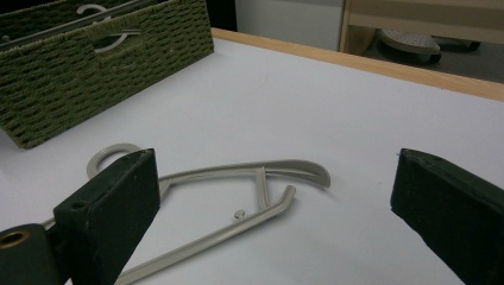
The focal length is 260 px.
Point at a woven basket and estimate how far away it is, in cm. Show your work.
Pixel: (63, 81)
Endpoints: (90, 25), (114, 103)
Size in the image = sqrt((114 - 90)^2 + (103 - 25)^2) = 82 px
True size ≈ 11.9 cm
Distance = focal length * true size / size in the image = 260 * 11.9 / 82 = 37.7 cm
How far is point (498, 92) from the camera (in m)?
0.383
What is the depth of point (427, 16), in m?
1.160
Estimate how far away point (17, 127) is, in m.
0.342
